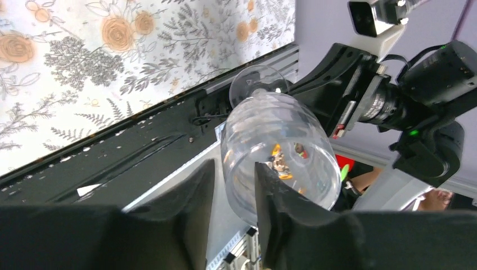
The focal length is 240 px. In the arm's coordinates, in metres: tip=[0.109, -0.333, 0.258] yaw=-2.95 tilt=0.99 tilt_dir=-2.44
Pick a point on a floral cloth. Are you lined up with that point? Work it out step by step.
Floral cloth: pixel (100, 57)
Where the gripper would land if lowered vertically: (70, 98)
Offset right in the image ≈ 0.045 m
Offset up in the image ≈ 0.041 m
Image right, in the arm's axes = (cos(yaw), sin(yaw)) = (cos(-2.95), sin(-2.95)) = (-0.982, -0.190)
Image up, in the arm's axes = (-sin(yaw), cos(yaw)) = (0.190, -0.982)
Move = offset right × image right + offset up × image up = 0.045 × (-0.982, -0.190) + 0.041 × (0.190, -0.982) = (-0.036, -0.049) m
Target = tip + move = (0.109, -0.333) + (-0.036, -0.049) = (0.073, -0.382) m
Distance to move = √((-0.036)² + (-0.049)²) = 0.061 m
Lined up (within 0.02 m)? 0.061 ≥ 0.02, so no
